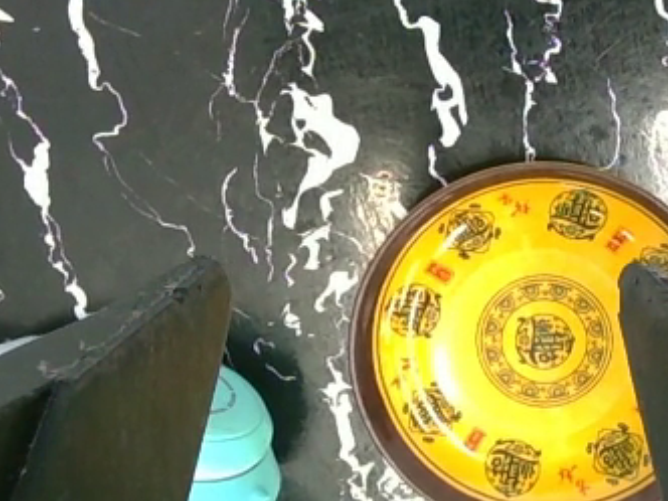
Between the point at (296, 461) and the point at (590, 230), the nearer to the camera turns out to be the point at (590, 230).
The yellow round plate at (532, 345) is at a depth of 31.7 cm.
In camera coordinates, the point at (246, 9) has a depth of 31.8 cm.
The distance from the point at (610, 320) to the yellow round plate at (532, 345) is 3.3 cm.
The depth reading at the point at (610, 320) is 30.9 cm.
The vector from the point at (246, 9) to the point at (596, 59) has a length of 14.3 cm.
